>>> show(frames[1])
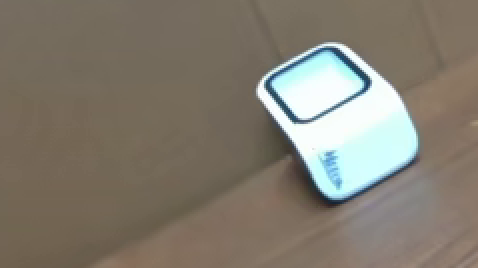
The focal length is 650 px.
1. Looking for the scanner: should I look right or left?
Right.
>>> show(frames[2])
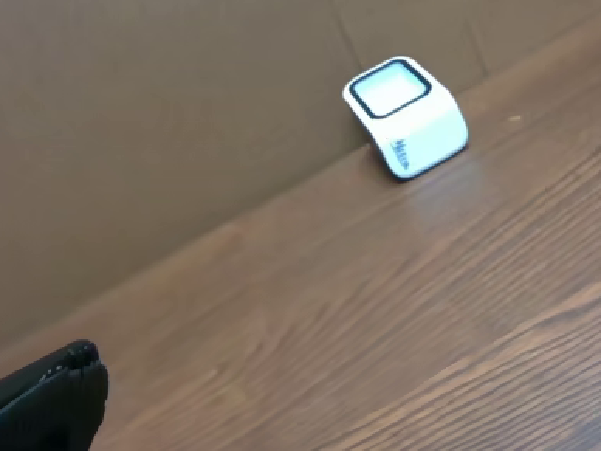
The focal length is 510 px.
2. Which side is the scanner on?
Right.
